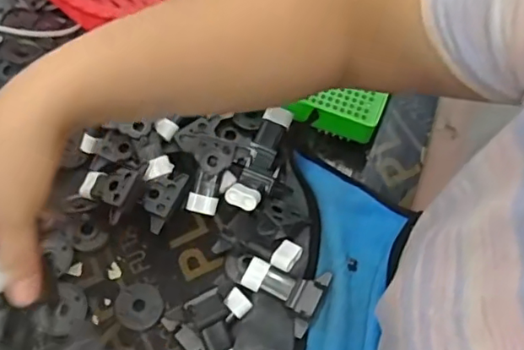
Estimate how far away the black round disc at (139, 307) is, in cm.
45.8
